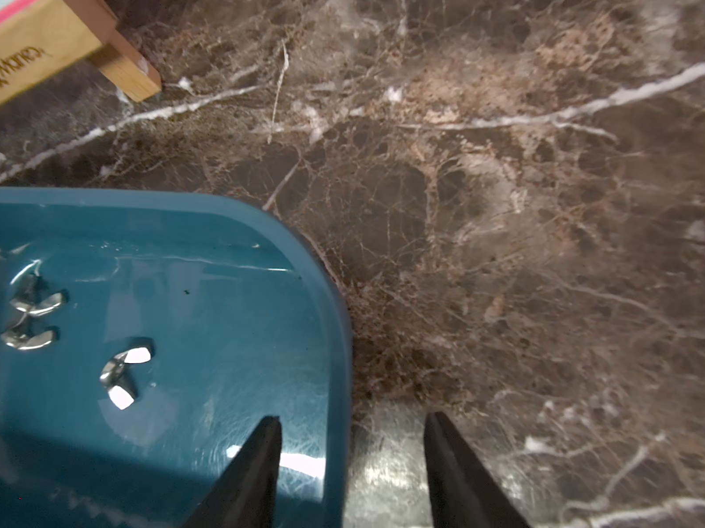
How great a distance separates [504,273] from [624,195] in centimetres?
5.7

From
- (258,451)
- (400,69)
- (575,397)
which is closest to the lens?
(258,451)

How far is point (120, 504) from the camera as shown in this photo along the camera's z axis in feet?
0.519

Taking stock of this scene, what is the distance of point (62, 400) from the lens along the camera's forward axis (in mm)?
172

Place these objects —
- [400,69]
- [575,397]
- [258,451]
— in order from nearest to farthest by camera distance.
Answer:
[258,451] < [575,397] < [400,69]

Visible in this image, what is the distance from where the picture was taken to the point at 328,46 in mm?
159

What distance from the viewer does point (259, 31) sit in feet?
0.550

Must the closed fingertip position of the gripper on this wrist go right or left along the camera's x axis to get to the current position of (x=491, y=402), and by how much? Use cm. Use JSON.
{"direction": "right", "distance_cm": 6.3}

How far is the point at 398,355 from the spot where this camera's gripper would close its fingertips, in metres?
0.053

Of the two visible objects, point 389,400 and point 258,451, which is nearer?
point 258,451

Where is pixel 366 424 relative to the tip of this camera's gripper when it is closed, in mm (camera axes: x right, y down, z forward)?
(8, 21, 47)

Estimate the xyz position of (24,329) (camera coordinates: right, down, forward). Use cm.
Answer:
(-20.0, 3.7, 17.5)

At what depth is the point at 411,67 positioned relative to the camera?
0.150 m

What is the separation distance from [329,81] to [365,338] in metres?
0.127

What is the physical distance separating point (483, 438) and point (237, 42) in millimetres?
232

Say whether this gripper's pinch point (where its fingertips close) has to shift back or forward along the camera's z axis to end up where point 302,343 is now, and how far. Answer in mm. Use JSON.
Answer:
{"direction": "forward", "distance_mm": 52}

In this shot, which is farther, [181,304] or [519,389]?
[181,304]

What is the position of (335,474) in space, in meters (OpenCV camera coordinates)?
(-0.006, 0.069, 0.103)

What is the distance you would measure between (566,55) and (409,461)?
189 mm

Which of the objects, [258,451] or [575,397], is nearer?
[258,451]

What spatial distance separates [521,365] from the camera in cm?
13.2

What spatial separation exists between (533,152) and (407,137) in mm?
57

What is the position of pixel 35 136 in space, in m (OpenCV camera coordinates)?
(-0.212, -0.080, 0.194)

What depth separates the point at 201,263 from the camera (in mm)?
160

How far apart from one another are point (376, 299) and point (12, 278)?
0.225 meters

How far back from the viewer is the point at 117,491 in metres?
0.160

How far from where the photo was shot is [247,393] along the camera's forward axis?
0.150m
